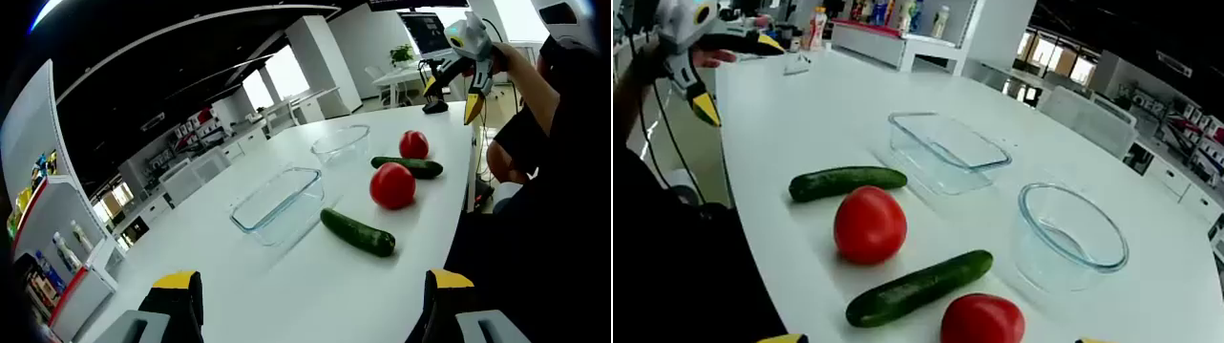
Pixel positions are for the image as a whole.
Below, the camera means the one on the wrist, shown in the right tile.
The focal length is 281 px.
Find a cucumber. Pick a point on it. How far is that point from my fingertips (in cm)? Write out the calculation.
Where the fingertips would meet: pixel (969, 321), depth: about 12.8 cm
Cucumber: pixel (918, 287), depth: about 23.1 cm
Ahead = object depth - fingertip depth = 23.1 - 12.8 = 10.3 cm
Right of the fingertips: about -3.5 cm
Down from the fingertips: about 1.3 cm
Total distance = sqrt(ahead^2 + right^2 + down^2) = sqrt(10.3^2 + (-3.5)^2 + 1.3^2) = 11.0 cm
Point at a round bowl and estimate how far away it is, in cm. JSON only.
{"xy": [1071, 236], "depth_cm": 40.7}
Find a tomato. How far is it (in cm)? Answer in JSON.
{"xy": [982, 329], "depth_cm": 18.9}
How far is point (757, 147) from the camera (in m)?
0.373
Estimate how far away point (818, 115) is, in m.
0.519
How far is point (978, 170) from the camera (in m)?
0.376
